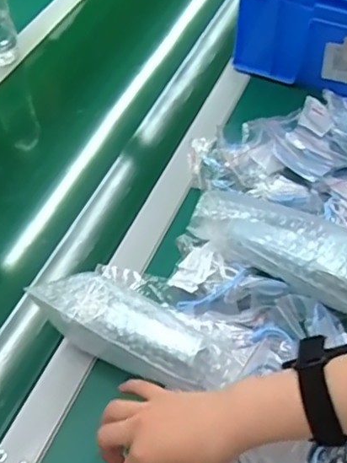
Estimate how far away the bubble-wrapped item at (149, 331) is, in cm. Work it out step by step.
Edge pixels: (34, 286), (236, 379)
Actual size ~ 21.1 cm
Apparent size = sqrt((236 - 34)**2 + (379 - 286)**2) = 222 px
Focal length ~ 560 px
Distance from the camera = focal length * actual size / apparent size = 560 * 21.1 / 222 = 53.2 cm
